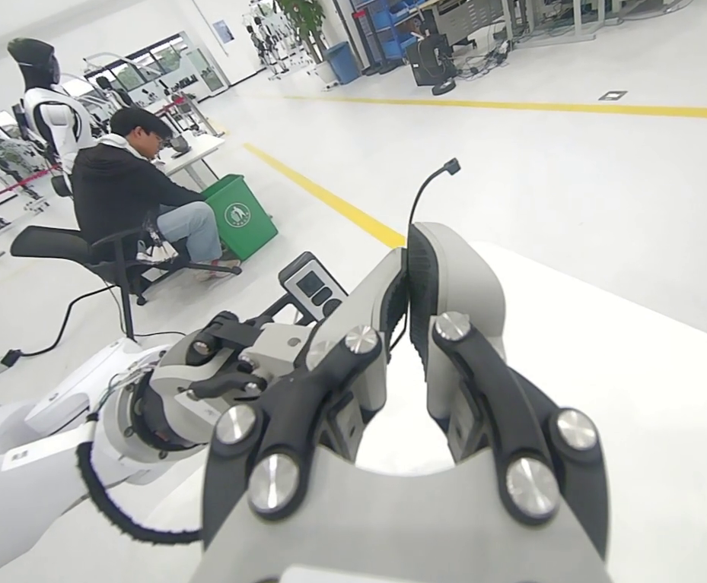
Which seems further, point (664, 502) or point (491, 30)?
point (491, 30)

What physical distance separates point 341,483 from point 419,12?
427.1 cm

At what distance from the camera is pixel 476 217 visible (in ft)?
5.307

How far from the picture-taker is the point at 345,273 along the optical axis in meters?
1.810

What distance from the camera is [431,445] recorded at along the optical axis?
37.4cm

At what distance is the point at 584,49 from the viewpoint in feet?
7.570

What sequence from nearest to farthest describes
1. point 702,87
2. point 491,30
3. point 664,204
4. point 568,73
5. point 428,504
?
point 428,504
point 664,204
point 702,87
point 568,73
point 491,30

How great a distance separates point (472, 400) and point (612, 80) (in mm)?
2818

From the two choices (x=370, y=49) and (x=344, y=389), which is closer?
(x=344, y=389)

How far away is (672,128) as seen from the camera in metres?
1.341

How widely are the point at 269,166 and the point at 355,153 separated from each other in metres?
1.153

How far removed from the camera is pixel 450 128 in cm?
240.9

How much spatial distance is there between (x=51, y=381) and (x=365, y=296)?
2960mm

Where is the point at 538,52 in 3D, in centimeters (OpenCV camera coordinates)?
(175.2, -228.1, 268.9)

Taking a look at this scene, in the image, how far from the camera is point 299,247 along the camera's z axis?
2.214 metres

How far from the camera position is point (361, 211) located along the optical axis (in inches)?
84.93

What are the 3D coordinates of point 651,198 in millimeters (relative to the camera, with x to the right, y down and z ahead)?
(1226, -382, 1177)
